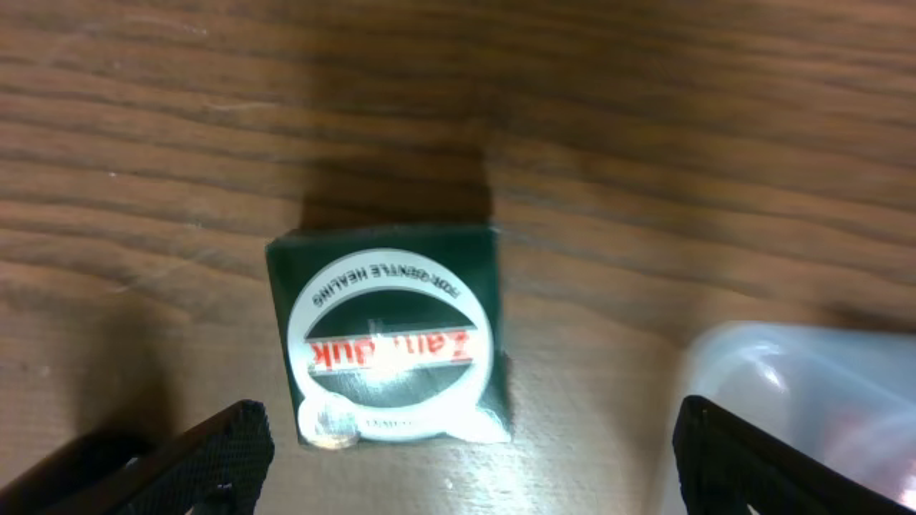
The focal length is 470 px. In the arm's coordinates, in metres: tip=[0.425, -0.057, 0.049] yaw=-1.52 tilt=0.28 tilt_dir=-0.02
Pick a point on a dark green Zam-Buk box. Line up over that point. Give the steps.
Dark green Zam-Buk box: pixel (387, 292)
Where the gripper would land: (456, 360)
Offset right in the image: about -0.018 m
Offset up in the image: about 0.019 m
Image right, in the arm's axes = (cos(yaw), sin(yaw)) = (cos(-1.52), sin(-1.52)) = (0.051, -0.999)
Image up, in the arm's axes = (-sin(yaw), cos(yaw)) = (0.999, 0.051)
Move = offset right * image right + offset up * image up = -0.018 * (0.051, -0.999) + 0.019 * (0.999, 0.051) = (0.018, 0.019) m
New position = tip + move = (0.425, -0.057) + (0.018, 0.019) = (0.443, -0.038) m
Length of the move = sqrt(0.018^2 + 0.019^2) = 0.026 m
Lined up already (within 0.02 m)? 0.026 >= 0.02, so no
